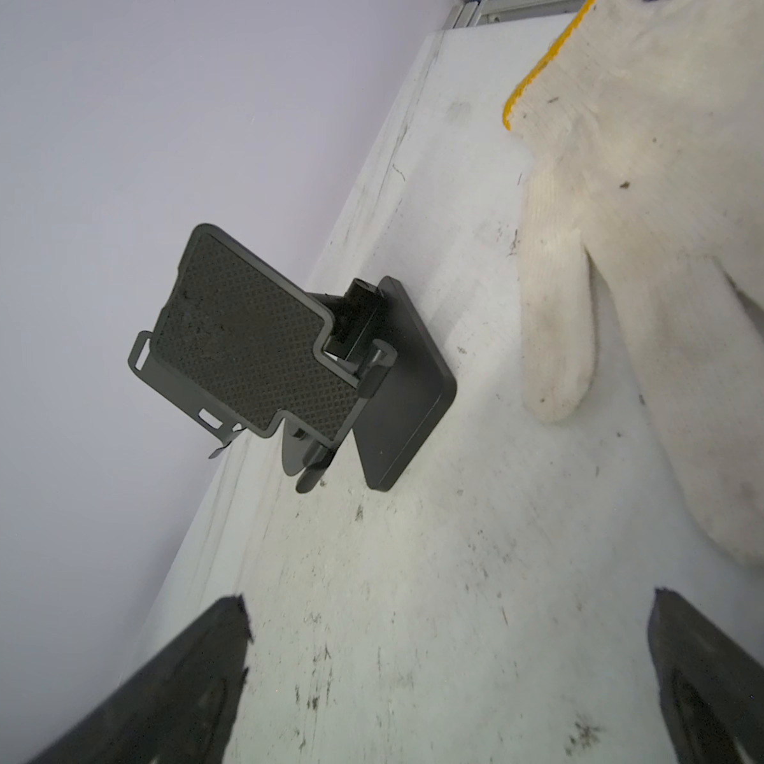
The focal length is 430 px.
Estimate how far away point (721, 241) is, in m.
0.118
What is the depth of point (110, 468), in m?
0.492
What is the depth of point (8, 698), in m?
0.606
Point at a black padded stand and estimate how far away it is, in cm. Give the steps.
Location: (260, 354)
Edges: (162, 309), (437, 422)
Span in the image = sqrt((437 - 162)**2 + (422 - 309)**2) = 297 px
Actual span ~ 13.0 cm
Distance from the camera = focal length * actual span / span in the image = 430 * 13.0 / 297 = 18.8 cm
